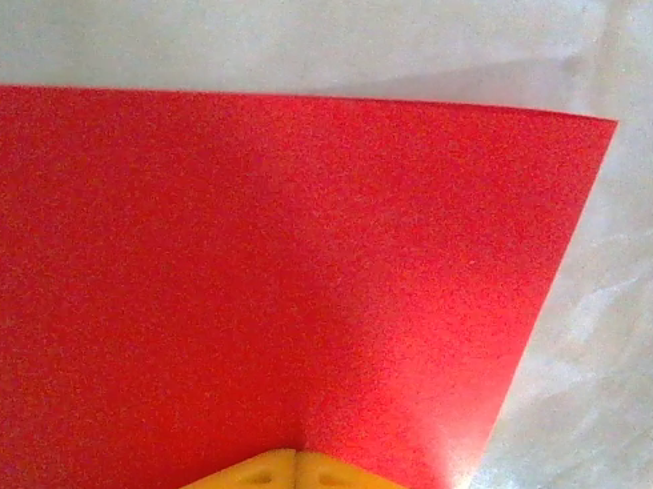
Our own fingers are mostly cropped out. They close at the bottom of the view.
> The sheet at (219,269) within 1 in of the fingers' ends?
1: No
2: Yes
1: No
